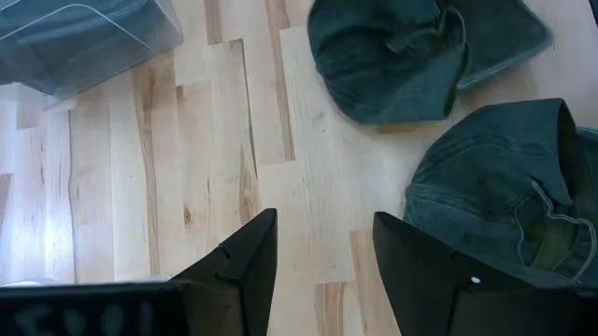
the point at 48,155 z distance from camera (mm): 378
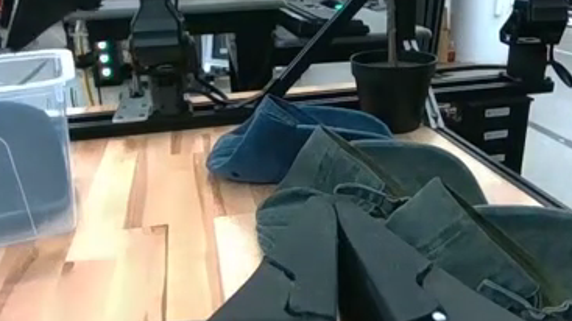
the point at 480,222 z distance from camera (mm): 373
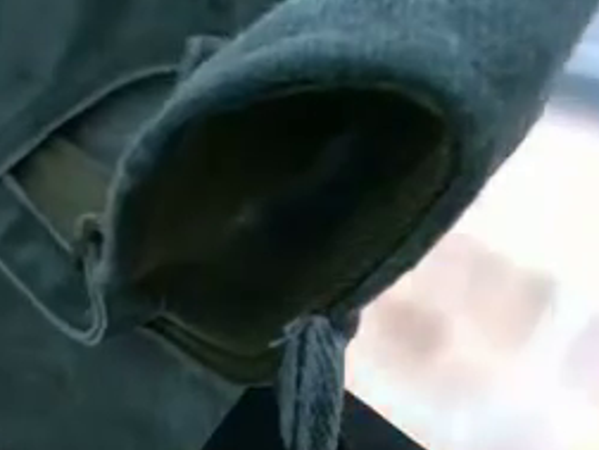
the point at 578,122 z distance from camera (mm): 537
